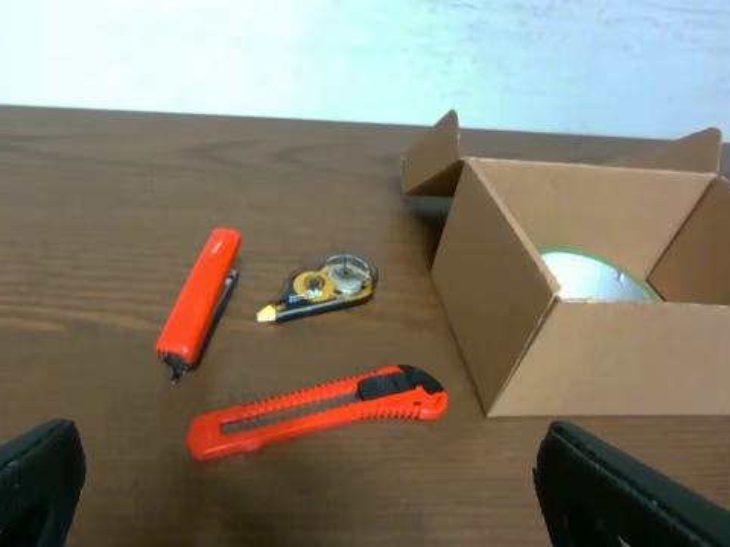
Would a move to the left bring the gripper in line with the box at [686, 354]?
Nope
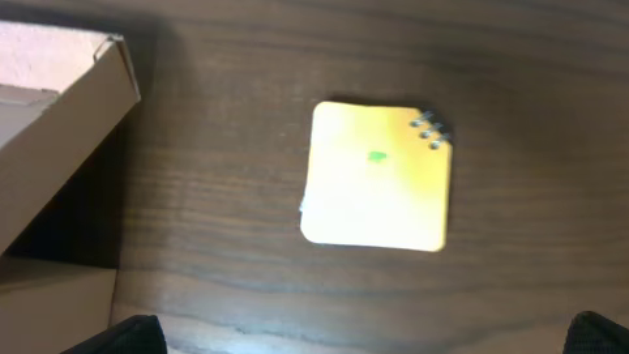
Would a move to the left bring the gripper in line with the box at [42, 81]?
Yep
